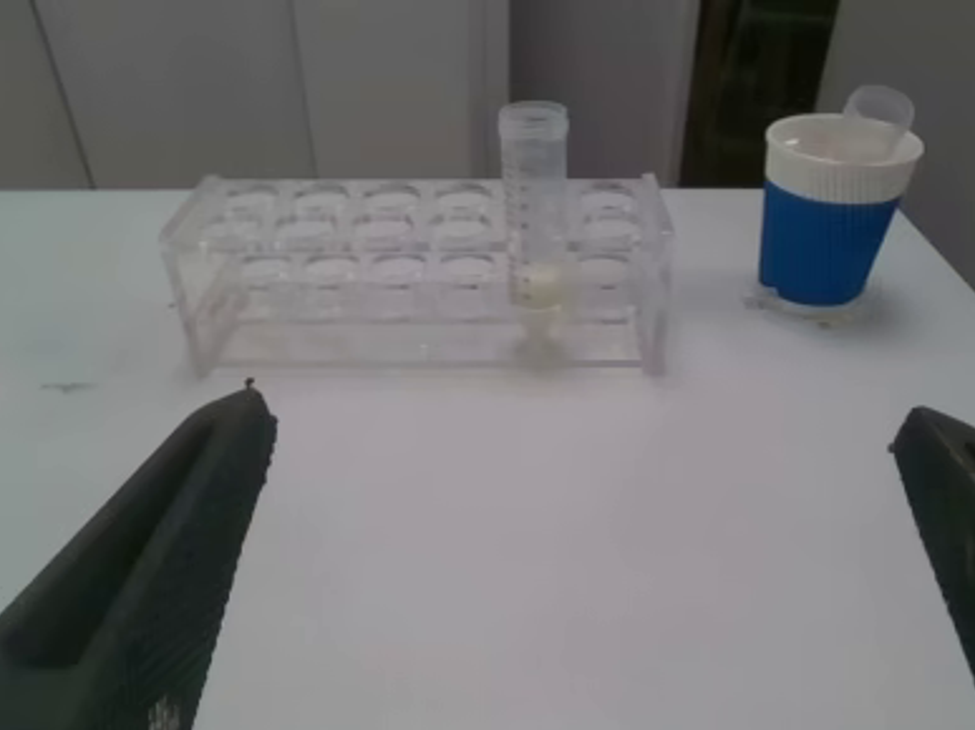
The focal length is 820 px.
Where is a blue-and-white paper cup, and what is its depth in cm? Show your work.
Pixel: (832, 200)
Edge pixels: (834, 307), (845, 116)
Span in the image = sqrt((845 - 834)^2 + (307 - 116)^2) = 191 px
Physical span: about 10.1 cm
Distance = focal length * physical span / span in the image = 820 * 10.1 / 191 = 43.4 cm
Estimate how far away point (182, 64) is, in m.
1.27
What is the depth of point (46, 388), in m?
0.41
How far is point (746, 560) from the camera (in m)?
0.31
